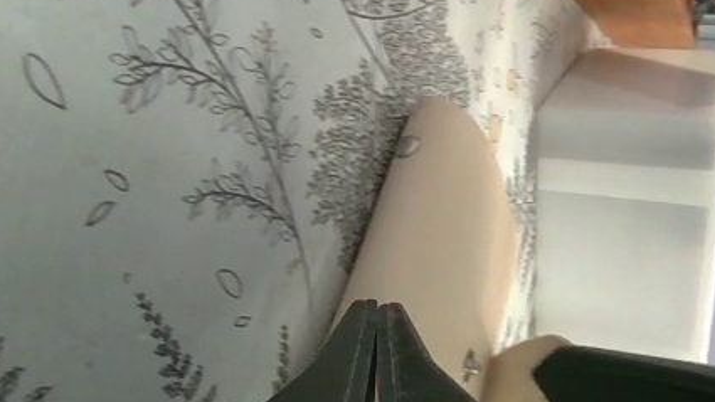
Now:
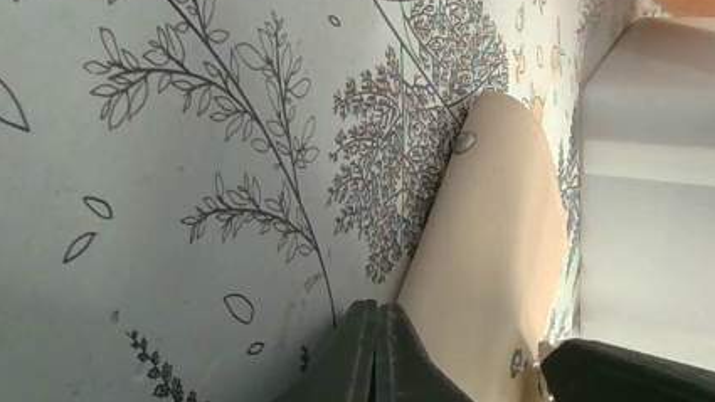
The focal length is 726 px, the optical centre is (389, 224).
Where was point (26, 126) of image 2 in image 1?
[62, 105]
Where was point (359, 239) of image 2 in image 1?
[333, 231]
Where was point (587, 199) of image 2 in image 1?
[543, 213]
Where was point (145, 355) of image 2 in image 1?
[149, 316]
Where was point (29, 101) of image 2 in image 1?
[66, 83]
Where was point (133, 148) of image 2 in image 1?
[147, 132]
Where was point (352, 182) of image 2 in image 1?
[329, 178]
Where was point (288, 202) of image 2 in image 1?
[273, 191]
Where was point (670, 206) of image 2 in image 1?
[617, 220]
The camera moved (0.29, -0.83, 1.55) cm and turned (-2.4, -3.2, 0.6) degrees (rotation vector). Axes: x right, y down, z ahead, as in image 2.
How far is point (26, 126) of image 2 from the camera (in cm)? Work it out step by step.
Same point in image 1: (62, 105)
Lens distortion: small
With the camera's turn undone = (62, 105) rotated by (2.4, 3.2, -0.6) degrees = (106, 80)
Shift in x = 106 - 26 = 80 px
Pixels from centre = 106 - 389 = -283 px
Depth = (focal length · move right - pixels from centre · move ahead) / shift = (726 · 0.29 - (-283) · 1.55) / 80 = (210.54 - (-438.65)) / 80 = 649.19 / 80 = 8.1 cm
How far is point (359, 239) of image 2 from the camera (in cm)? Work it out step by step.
Same point in image 1: (333, 231)
Lens distortion: small
With the camera's turn undone = (333, 231) rotated by (2.4, 3.2, -0.6) degrees = (374, 201)
Shift in y = 201 - 239 = -38 px
Pixels from centre = 201 - 224 = -23 px
Depth = (focal length · move down - pixels from centre · move ahead) / shift = (726 · (-0.83) - (-23) · 1.55) / (-38) = (-602.58 - (-35.65)) / (-38) = -566.93 / (-38) = 14.9 cm
